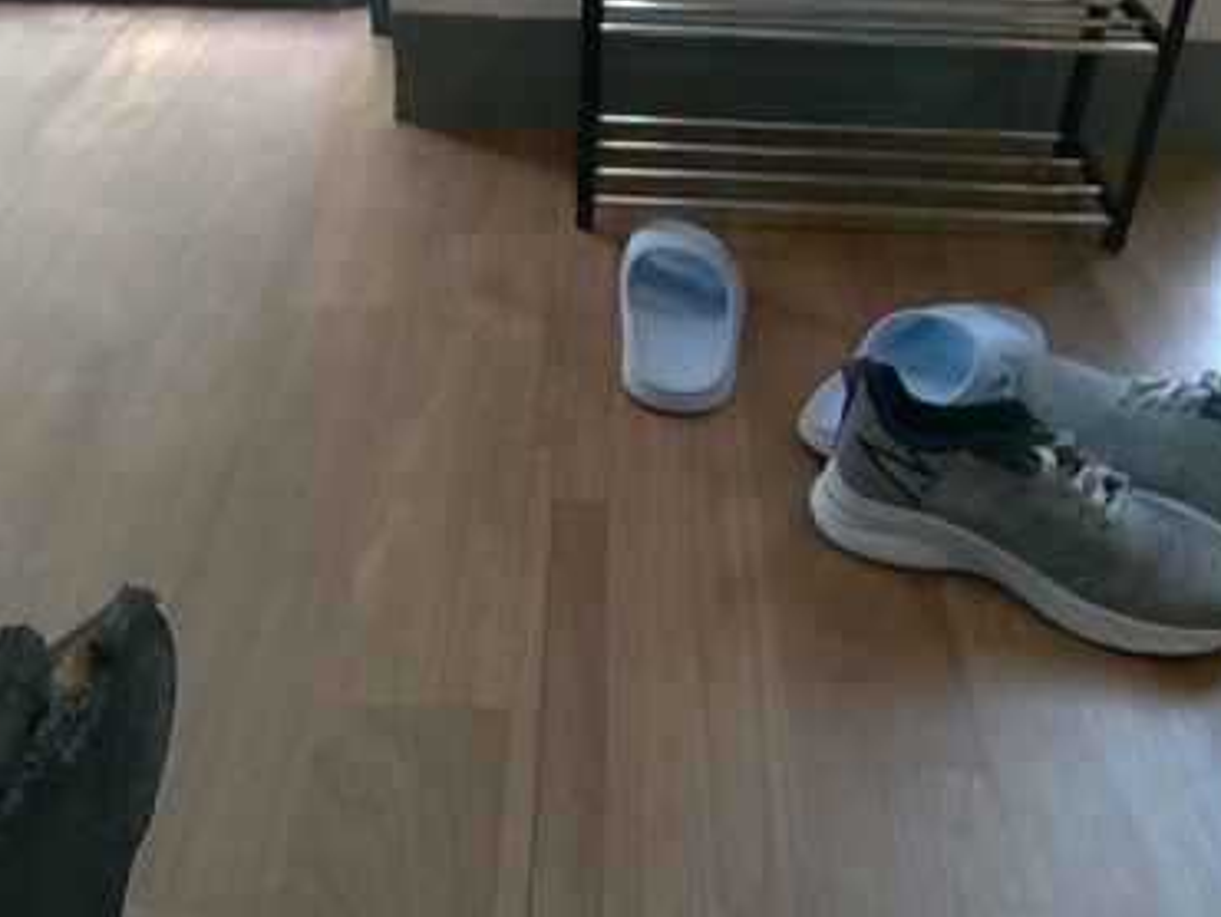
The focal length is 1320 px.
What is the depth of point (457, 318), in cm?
106.7
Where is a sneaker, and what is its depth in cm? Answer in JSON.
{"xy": [978, 489], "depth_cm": 76.9}
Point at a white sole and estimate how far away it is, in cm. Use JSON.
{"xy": [882, 536], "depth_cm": 80.3}
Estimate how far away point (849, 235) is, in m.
1.19
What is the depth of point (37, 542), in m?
0.84
